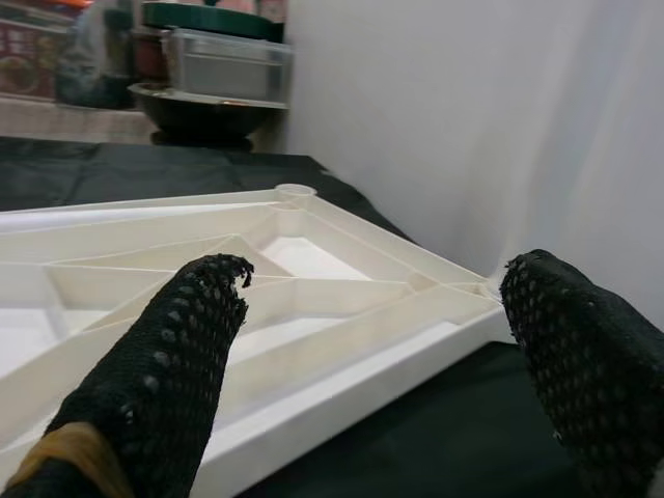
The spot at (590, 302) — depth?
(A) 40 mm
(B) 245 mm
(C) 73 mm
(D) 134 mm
C

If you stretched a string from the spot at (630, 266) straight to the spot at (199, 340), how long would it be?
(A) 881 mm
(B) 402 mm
B

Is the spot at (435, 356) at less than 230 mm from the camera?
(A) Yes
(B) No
B

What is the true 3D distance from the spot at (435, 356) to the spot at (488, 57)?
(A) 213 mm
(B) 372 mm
B

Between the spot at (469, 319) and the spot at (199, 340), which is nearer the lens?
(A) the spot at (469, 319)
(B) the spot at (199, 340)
B

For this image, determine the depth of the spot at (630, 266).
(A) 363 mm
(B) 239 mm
A

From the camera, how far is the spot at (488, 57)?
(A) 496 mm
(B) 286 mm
A

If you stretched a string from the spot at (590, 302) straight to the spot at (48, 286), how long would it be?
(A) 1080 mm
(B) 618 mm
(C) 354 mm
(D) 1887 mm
C

